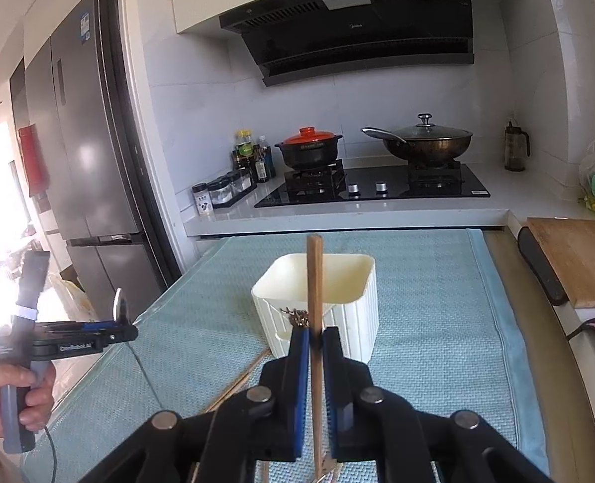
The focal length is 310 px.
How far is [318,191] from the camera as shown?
105.2cm

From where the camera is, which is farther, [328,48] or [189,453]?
[328,48]

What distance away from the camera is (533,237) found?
49.5 centimetres

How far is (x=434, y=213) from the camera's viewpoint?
2.427 feet

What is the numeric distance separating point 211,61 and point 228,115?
0.901ft

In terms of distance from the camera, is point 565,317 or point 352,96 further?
point 352,96

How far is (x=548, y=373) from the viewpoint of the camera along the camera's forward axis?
29.4cm

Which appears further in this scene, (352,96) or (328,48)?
(352,96)

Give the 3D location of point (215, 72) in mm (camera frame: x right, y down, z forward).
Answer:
(-376, -762, 1195)

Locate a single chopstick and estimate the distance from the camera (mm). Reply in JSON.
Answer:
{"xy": [315, 286], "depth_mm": 115}

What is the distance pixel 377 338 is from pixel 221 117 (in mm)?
1168

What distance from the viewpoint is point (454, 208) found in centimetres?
72.5

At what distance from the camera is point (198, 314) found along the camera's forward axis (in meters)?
0.620

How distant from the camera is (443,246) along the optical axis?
0.674 metres

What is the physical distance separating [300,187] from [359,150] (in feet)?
1.308

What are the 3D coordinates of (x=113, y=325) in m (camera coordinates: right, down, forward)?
(-0.203, 0.089, 0.283)

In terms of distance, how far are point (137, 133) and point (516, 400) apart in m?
1.140

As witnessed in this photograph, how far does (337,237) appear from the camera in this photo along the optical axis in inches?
32.47
